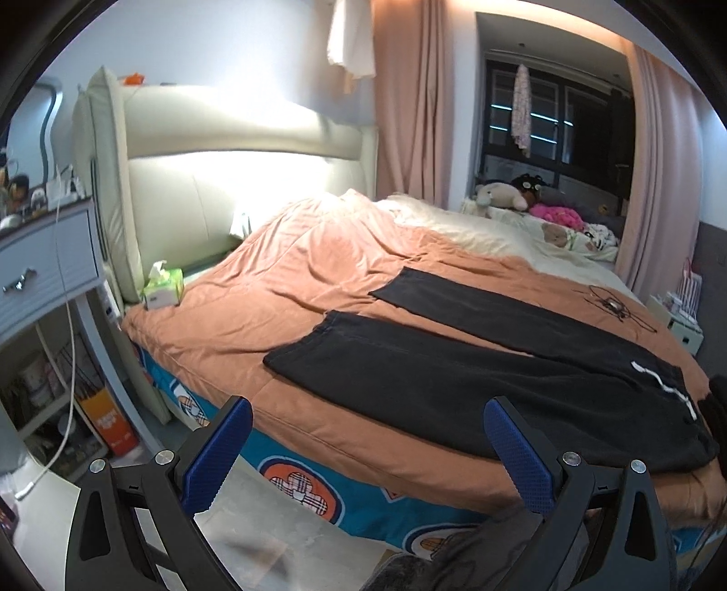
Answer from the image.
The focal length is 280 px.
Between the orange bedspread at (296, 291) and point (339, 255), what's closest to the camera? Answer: The orange bedspread at (296, 291).
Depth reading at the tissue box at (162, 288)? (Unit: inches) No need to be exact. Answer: 19 inches.
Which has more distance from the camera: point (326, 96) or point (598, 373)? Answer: Point (326, 96).
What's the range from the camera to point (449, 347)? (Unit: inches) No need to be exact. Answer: 17 inches.
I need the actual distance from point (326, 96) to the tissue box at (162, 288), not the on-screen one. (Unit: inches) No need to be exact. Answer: 46 inches.
